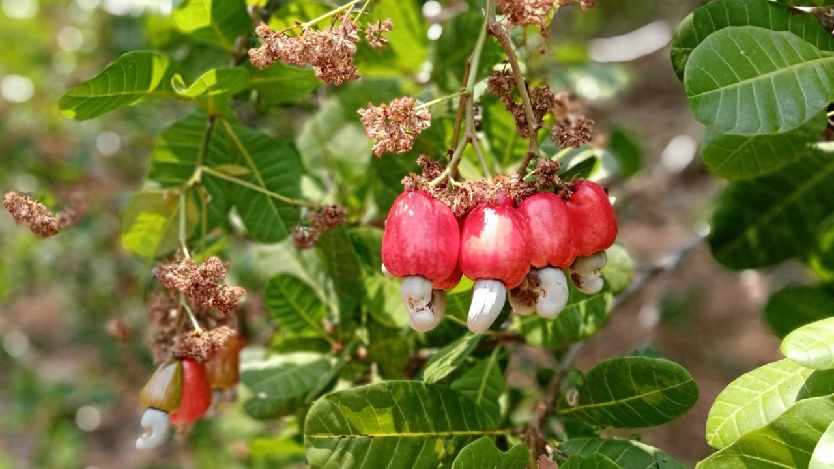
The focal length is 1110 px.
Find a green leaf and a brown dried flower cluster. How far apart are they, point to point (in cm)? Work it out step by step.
Green leaf: pixel (632, 393), depth ~ 87.7 cm
Brown dried flower cluster: pixel (312, 50), depth ~ 81.1 cm
Difference across the image ~ 36.0 cm
Depth difference = 87.7 - 81.1 = 6.6 cm
Total distance = sqrt(difference across the image**2 + depth difference**2) = sqrt(36.0**2 + 6.6**2) = 36.6 cm
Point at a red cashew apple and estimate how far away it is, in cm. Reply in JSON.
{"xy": [420, 254], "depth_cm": 75.8}
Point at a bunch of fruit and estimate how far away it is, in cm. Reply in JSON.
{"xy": [497, 252], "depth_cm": 75.5}
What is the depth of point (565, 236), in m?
0.782
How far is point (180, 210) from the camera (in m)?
1.015
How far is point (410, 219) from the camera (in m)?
0.764
